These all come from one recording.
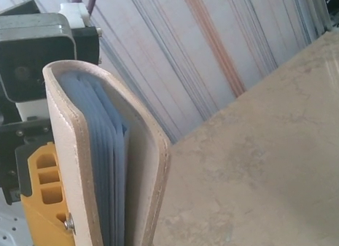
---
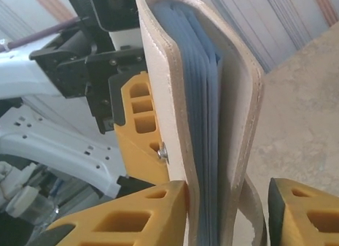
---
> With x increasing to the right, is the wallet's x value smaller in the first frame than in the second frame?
yes
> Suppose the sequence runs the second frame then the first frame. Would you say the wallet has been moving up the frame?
no
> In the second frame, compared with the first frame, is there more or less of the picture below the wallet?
more
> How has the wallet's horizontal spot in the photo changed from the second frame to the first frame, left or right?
left
